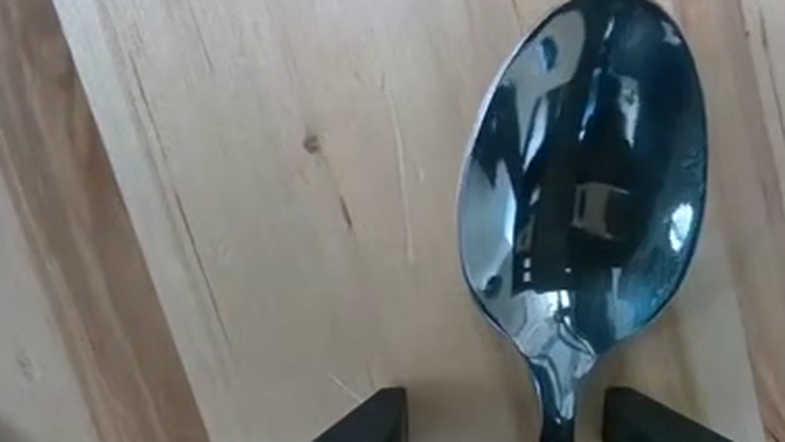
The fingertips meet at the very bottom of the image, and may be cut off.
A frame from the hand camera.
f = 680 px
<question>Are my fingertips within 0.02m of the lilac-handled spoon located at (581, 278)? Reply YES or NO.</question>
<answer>NO</answer>
